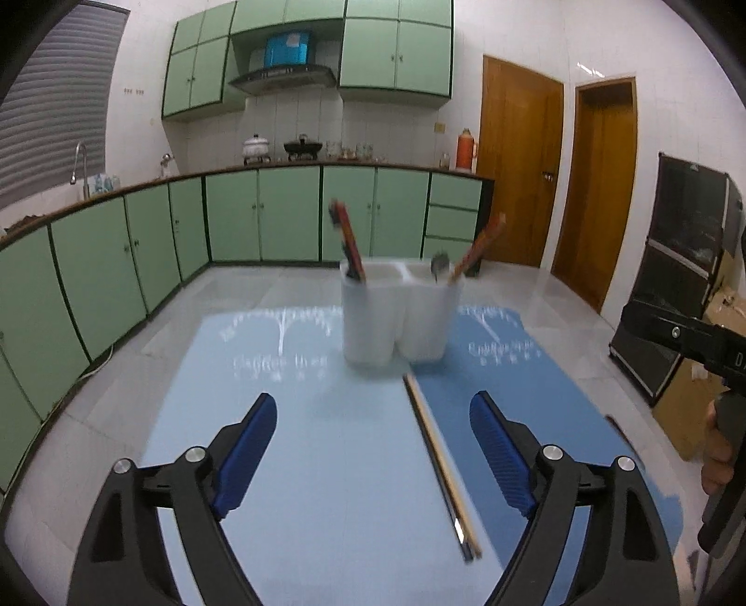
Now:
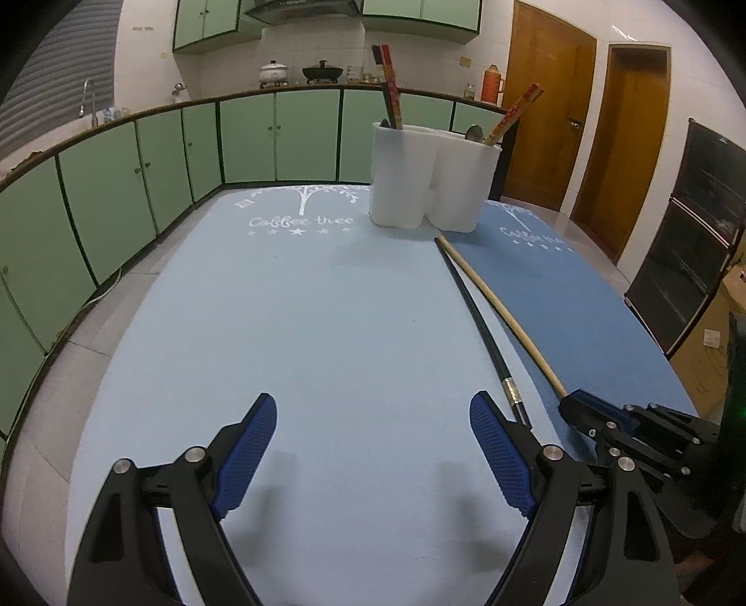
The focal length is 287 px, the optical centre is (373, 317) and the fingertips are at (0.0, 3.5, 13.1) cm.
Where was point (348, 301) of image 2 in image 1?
[323, 460]
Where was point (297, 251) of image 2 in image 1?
[278, 402]
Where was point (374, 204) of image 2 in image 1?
[347, 342]
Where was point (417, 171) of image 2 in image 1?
[383, 317]
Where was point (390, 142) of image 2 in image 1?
[356, 295]
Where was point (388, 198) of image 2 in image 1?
[358, 341]
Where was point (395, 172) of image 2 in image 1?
[362, 321]
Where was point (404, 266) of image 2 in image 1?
[373, 415]
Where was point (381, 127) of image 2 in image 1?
[346, 278]
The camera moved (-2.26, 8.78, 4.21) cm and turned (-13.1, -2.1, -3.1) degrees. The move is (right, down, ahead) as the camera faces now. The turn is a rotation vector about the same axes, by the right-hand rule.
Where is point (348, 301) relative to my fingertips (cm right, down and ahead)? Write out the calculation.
Match in image 1: (323, 460)
Lens distortion: too large to triangulate
Depth by eye ≈ 22.9 cm
Right of the camera = (x − centre x) × depth / focal length = (348 − 373) × 22.9 / 287 = -2.0 cm
Down from the camera = (y − centre y) × depth / focal length = (301 − 317) × 22.9 / 287 = -1.3 cm
From the fingertips = (right, down, depth) − fingertips = (-2.0, -1.3, 22.9) − (0.0, 3.5, 13.1) = (-2.0, -4.8, 9.8) cm
Between the fingers? no
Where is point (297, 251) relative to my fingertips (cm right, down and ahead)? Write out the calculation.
Match in image 1: (278, 402)
Lens distortion: too large to triangulate
Depth by eye ≈ 27.9 cm
Right of the camera ≈ -7.7 cm
Down from the camera ≈ -6.7 cm
From the fingertips = (right, down, depth) − fingertips = (-7.7, -6.7, 27.9) − (0.0, 3.5, 13.1) = (-7.7, -10.2, 14.8) cm
Between the fingers? no
